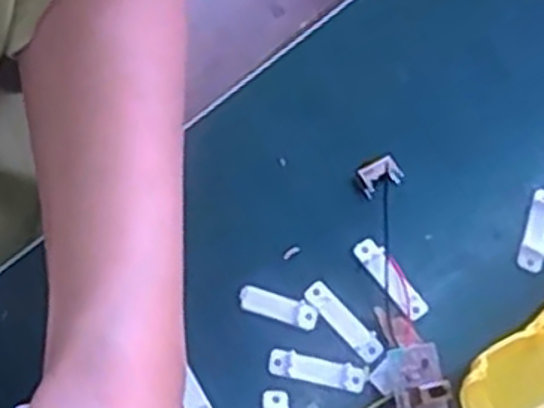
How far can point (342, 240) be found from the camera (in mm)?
389

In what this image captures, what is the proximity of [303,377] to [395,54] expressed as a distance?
0.160 metres

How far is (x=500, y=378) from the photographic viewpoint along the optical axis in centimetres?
37.2

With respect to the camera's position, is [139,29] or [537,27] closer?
[139,29]

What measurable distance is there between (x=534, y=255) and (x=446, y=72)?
0.095 meters

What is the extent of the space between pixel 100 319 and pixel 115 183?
0.053 metres

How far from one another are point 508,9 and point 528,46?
22 mm

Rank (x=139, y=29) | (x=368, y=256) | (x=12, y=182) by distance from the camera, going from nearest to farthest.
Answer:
(x=139, y=29)
(x=368, y=256)
(x=12, y=182)

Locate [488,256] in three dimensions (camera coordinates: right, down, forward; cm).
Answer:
(8.9, 2.1, 39.7)

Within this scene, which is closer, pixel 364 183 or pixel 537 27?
pixel 364 183

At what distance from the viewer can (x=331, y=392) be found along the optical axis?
36.6 cm

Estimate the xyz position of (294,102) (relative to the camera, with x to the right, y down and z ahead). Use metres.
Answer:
(0.010, -0.046, 0.414)

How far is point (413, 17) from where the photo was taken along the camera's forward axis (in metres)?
0.446

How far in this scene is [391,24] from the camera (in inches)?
17.43

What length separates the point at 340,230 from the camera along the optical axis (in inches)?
15.39

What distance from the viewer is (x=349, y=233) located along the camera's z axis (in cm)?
39.1

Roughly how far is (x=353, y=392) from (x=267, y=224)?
0.075 m

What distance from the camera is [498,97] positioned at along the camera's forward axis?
434 mm

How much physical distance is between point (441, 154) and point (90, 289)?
204 millimetres

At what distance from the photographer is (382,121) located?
41.3 centimetres

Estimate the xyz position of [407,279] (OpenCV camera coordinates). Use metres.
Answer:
(0.055, 0.030, 0.386)

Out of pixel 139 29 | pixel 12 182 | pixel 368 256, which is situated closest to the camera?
pixel 139 29
